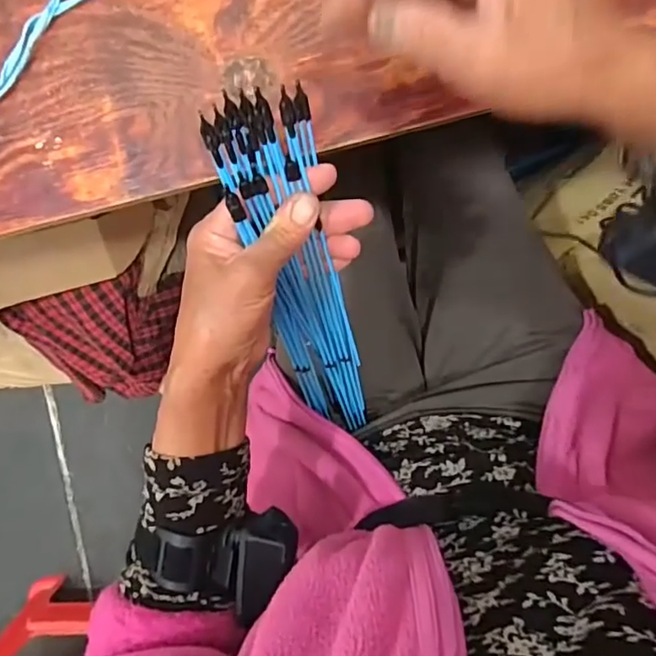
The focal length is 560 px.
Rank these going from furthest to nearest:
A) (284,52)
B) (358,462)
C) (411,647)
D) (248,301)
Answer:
1. (358,462)
2. (284,52)
3. (248,301)
4. (411,647)

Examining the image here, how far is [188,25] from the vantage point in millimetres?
347

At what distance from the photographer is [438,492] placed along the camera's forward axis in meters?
0.409

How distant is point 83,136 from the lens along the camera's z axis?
1.188ft

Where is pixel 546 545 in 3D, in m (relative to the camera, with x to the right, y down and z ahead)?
(0.108, 0.107, 0.296)

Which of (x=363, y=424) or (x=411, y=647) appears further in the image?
(x=363, y=424)

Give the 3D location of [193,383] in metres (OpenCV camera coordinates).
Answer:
(-0.077, 0.031, 0.316)

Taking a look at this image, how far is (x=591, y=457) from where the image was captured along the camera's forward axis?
429 millimetres

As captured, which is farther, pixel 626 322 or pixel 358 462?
pixel 626 322

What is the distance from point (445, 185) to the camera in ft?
1.790

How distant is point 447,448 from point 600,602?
7.46 inches

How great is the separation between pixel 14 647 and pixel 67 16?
3.953ft

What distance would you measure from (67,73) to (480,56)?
284mm

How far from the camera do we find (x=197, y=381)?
31.6 centimetres

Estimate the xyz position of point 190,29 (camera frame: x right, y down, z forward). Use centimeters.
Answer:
(-9.1, -19.7, 34.7)

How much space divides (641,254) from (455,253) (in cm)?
29.3

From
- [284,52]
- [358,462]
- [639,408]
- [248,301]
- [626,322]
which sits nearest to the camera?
[248,301]

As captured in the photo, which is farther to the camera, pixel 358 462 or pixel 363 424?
pixel 363 424

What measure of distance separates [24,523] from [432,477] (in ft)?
4.475

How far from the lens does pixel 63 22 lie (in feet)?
1.167

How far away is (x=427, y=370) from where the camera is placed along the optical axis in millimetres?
600

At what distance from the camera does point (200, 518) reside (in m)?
0.348

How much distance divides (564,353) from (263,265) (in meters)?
0.331
